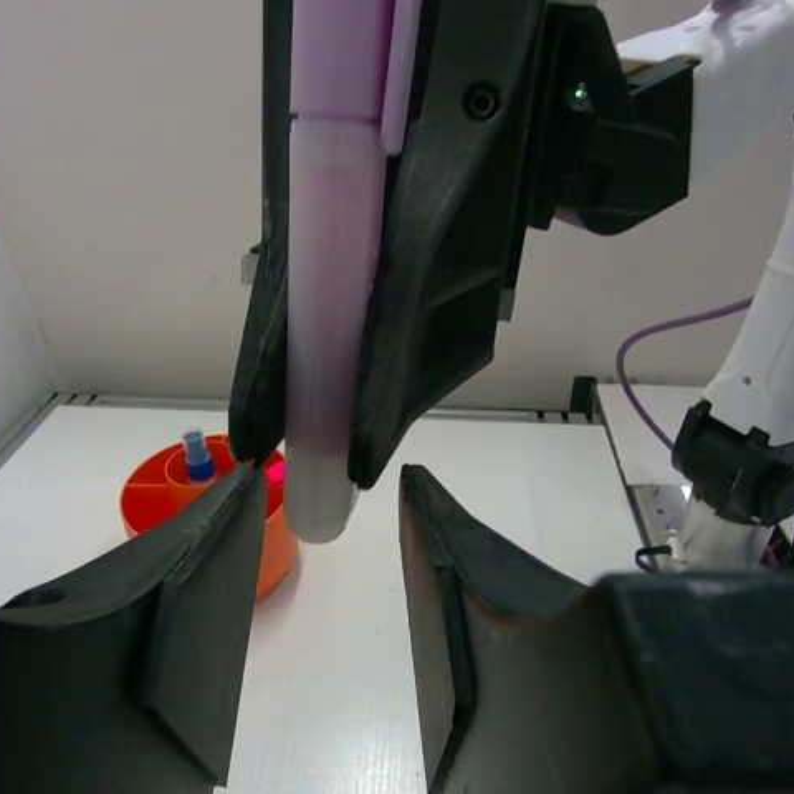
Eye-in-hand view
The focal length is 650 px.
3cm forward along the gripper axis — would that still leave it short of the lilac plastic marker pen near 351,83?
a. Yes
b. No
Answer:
b. No
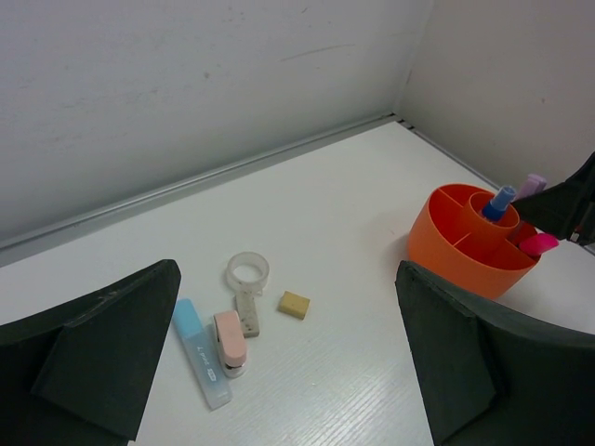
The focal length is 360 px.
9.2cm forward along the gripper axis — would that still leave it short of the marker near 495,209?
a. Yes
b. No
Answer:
a. Yes
